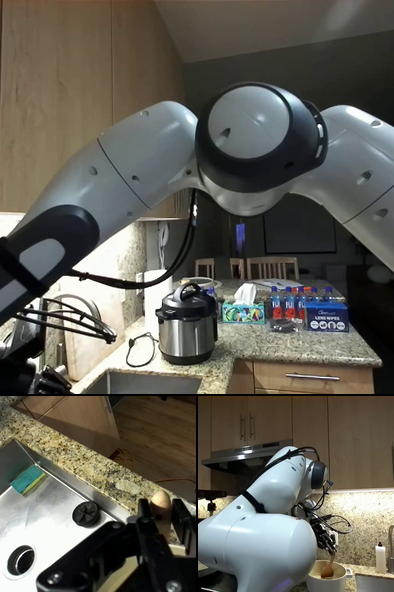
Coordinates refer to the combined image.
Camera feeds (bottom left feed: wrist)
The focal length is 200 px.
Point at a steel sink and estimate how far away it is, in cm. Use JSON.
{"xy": [53, 512], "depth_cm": 67.6}
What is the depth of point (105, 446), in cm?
146.6
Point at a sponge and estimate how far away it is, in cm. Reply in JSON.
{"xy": [28, 479], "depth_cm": 73.6}
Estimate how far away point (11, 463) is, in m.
0.713
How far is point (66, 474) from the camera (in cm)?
58.6
